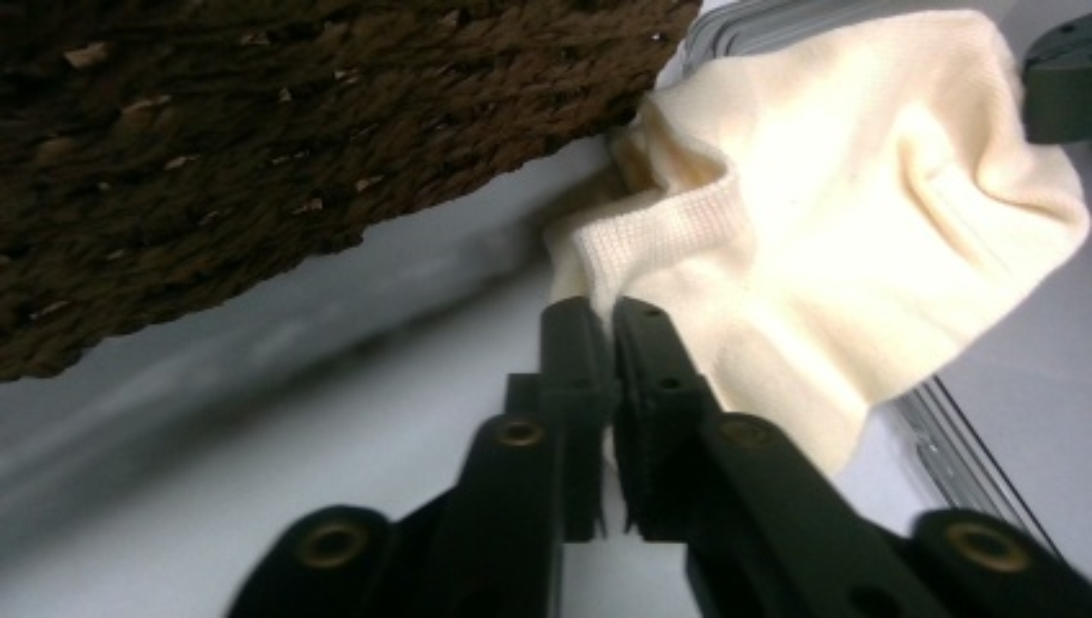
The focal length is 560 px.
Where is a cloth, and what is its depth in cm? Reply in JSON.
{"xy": [848, 217], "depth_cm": 12.2}
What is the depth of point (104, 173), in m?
0.07
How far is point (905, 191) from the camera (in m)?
0.13
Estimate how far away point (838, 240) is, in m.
0.12
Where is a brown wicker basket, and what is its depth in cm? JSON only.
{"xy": [230, 127], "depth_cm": 7.6}
